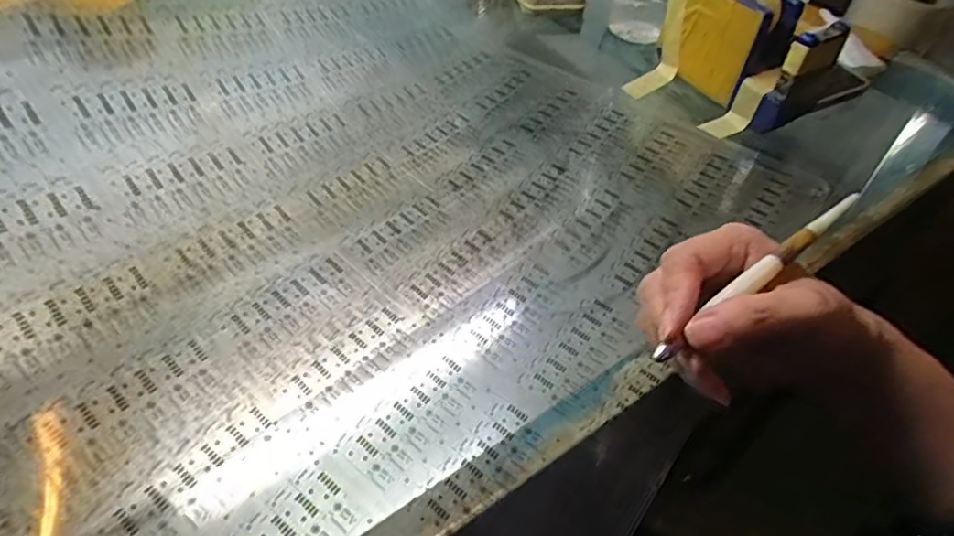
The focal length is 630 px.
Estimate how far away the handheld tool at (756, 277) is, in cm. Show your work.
Edges: (655, 361), (857, 192)
Physical size parallel to the image plane ≈ 12.3 cm
Size in pixels = √((857 − 655)² + (361 − 192)²) = 263 px
Depth = focal length × physical size / size in pixels = 630 × 12.3 / 263 = 29.5 cm
